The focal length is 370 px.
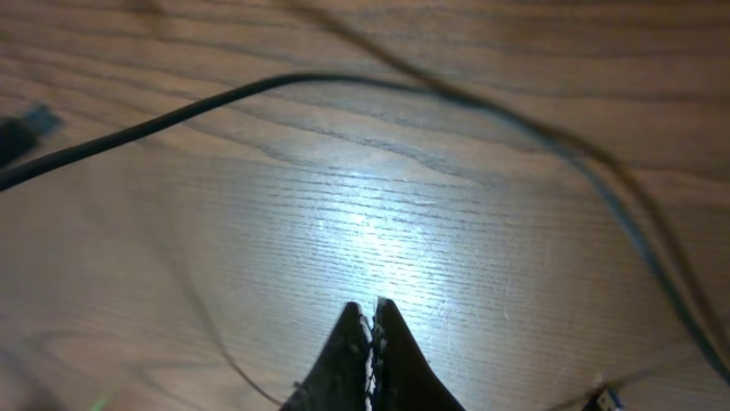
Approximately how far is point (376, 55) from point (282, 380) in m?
0.250

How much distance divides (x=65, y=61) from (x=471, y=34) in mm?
224

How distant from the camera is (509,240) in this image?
195 mm

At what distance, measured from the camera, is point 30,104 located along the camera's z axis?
0.230 metres

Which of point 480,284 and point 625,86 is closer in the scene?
point 625,86

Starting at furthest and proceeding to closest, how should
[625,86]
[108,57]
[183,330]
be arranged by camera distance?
1. [183,330]
2. [108,57]
3. [625,86]

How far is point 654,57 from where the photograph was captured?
14.7 centimetres

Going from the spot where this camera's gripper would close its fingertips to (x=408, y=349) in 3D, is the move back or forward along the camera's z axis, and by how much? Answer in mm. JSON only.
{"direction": "back", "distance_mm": 26}

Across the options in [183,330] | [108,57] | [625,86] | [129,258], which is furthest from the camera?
[183,330]

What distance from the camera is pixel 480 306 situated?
217 mm

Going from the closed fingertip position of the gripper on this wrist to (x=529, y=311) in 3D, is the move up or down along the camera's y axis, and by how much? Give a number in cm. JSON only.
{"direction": "down", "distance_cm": 2.7}

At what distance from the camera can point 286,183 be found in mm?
211

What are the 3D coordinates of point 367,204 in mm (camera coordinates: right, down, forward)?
(3, 1, 206)

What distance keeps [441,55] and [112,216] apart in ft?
0.788

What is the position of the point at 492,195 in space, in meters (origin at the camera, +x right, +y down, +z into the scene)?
(0.066, -0.004, 0.187)

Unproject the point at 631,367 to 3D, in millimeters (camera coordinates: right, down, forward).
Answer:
(155, 94, 211)

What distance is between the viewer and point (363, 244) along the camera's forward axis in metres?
0.218

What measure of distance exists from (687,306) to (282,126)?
0.229 m

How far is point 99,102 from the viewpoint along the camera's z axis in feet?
0.712

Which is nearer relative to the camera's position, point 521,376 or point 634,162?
point 634,162

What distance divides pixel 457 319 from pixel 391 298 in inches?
1.65

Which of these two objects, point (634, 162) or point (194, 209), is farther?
point (194, 209)

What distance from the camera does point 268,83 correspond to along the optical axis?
18.9cm

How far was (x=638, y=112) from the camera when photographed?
156mm

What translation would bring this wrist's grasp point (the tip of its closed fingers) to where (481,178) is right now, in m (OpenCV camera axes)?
(0.060, -0.047, 0.090)

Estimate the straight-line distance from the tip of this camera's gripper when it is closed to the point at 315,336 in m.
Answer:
0.178

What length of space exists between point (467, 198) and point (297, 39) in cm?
11.4
